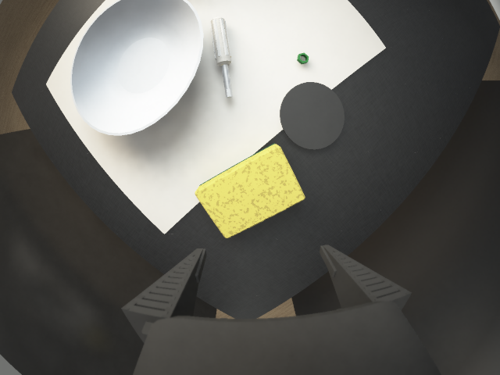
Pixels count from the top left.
Along where the gripper points, the separation between its tips and the coaster located at 312,116 is 145 millimetres.
The end effector points straight at the bowl located at 135,63 after shifting 156 millimetres to the left and 167 millimetres up.
The up/down move of the end effector in its own frame that lines it up with the nut located at 304,55 is 165 millimetres up.
The sponge located at 250,191 sits 120 millimetres from the gripper's fingertips.
In image space, the end effector points at the coaster located at 312,116 after moving up.
